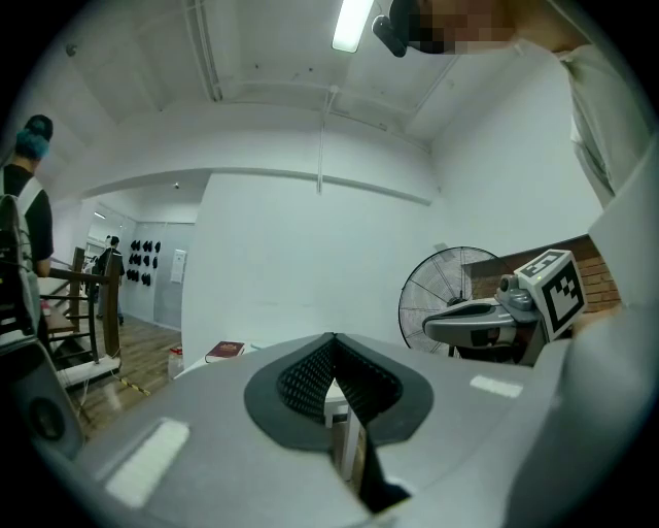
Q: distance camera the spot at pixel [330, 159]
Answer in metres. Digits only.
A: 1.25
Q: Find the distance between the spot at pixel [447, 201] and the camera. Answer in metres. Digits only.
A: 1.38
Q: From this vantage point, how far off is the spot at pixel [309, 188] (metres)? Digits only.
A: 1.22
Q: the depth at the spot at pixel [420, 204] (metres)? Digits only.
A: 1.45
Q: What depth does the camera see the spot at pixel [251, 316] at (metres)? Digits only.
A: 0.98
Q: Distance between the spot at pixel [330, 159] and the spot at pixel [218, 351] please
Answer in metres. Digits only.
A: 1.63
Q: In three-dimensional space, how far apart are the spot at pixel [309, 188] and the spot at pixel [251, 316] (metres)? Digits only.
A: 1.09
